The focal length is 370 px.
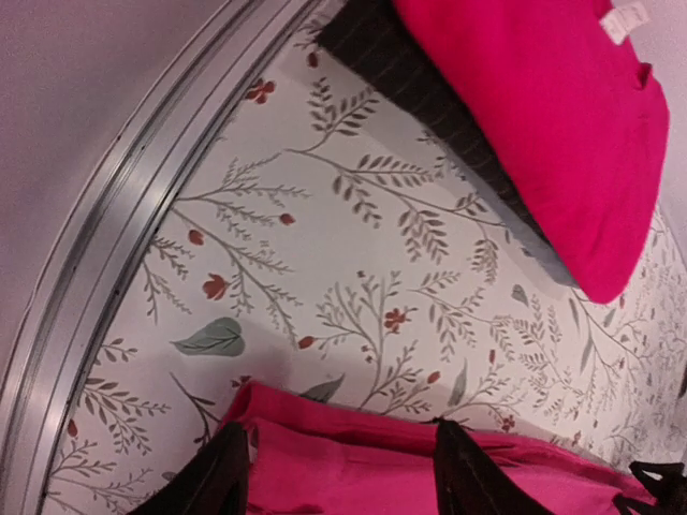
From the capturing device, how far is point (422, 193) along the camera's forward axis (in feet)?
0.674

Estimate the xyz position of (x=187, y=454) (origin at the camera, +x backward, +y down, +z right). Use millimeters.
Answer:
(-152, 100, -76)

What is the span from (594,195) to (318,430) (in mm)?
201

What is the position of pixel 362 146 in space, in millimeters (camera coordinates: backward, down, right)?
(-192, -57, 12)

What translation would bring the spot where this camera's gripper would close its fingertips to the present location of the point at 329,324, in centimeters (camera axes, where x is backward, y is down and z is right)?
(-8.9, -1.5, -0.6)

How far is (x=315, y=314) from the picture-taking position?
0.591 ft

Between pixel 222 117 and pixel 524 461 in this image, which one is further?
pixel 524 461

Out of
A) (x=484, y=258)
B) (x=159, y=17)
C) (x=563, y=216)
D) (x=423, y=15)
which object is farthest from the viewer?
(x=484, y=258)

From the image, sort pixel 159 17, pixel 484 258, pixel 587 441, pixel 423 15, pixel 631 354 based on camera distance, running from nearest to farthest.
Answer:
1. pixel 423 15
2. pixel 159 17
3. pixel 484 258
4. pixel 587 441
5. pixel 631 354

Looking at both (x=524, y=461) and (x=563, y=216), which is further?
(x=524, y=461)

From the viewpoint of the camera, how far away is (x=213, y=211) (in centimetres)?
16.2

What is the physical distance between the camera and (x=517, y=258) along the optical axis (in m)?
0.237

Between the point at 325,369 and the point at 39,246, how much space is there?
0.171 metres

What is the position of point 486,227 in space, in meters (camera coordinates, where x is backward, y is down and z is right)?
(-0.225, -0.016, 0.095)

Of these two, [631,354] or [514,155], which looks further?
[631,354]

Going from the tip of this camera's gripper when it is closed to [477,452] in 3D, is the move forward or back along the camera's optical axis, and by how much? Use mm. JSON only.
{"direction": "back", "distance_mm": 21}

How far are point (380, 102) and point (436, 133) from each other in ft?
0.141

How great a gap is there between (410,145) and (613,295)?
18.5 cm

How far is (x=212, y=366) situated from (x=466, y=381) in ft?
0.512

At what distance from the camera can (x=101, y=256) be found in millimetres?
150

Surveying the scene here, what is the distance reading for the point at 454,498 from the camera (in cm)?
7.6

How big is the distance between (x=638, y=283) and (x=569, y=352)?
169 mm

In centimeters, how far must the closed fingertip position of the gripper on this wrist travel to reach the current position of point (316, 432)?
8.5

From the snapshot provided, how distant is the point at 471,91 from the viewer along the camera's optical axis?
0.437 ft

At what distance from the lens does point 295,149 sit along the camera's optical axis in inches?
6.99

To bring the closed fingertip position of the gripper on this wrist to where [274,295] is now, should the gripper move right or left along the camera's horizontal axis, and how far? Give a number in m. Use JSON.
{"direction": "left", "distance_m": 0.032}

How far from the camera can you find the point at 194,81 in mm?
159
